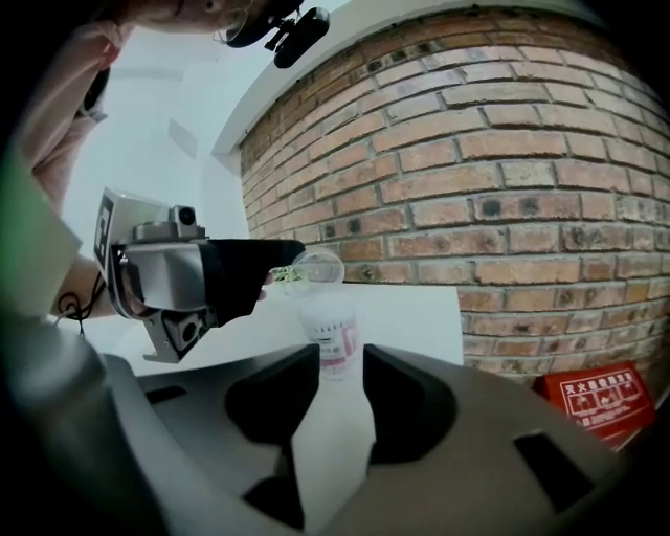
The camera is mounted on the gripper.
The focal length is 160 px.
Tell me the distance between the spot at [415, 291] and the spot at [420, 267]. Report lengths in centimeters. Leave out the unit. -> 5.2
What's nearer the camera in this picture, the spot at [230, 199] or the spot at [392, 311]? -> spot at [392, 311]
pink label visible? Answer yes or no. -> Yes.
